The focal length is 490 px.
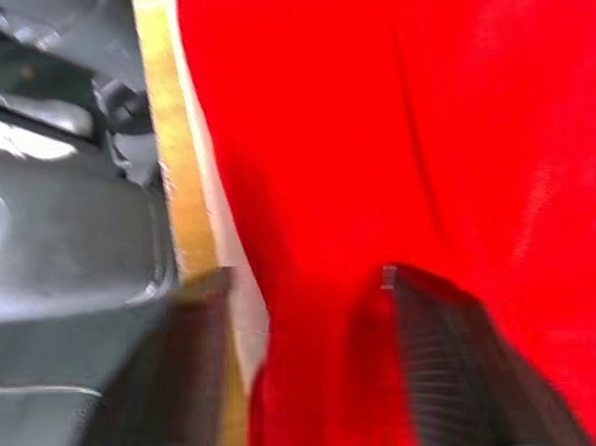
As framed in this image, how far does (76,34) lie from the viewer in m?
0.41

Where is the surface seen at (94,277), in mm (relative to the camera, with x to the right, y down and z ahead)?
(-126, 33, 300)

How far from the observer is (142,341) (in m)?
0.07

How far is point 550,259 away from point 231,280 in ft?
0.21

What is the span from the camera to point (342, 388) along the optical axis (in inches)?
3.72

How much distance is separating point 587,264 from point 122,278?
0.28 metres

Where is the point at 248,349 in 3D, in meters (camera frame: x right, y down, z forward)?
(-0.010, 0.026, 0.099)

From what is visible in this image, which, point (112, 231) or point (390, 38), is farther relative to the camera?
point (112, 231)

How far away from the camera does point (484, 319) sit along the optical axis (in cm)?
7.3

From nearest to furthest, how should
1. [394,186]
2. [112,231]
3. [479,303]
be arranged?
[479,303], [394,186], [112,231]

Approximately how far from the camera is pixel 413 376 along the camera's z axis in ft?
0.27

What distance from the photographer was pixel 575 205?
0.10m

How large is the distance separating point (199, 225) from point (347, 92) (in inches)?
1.84

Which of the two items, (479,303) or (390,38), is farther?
(390,38)

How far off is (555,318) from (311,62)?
7.7 centimetres

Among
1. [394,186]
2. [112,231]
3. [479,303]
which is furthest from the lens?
[112,231]

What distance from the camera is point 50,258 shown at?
27.3 centimetres

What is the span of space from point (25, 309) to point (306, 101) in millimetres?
237

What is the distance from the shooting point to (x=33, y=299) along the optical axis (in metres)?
0.27

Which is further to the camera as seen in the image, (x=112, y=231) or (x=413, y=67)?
(x=112, y=231)

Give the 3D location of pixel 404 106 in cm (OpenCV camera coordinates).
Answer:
(2.4, -2.6, 11.1)

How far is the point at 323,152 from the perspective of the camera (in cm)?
10.8
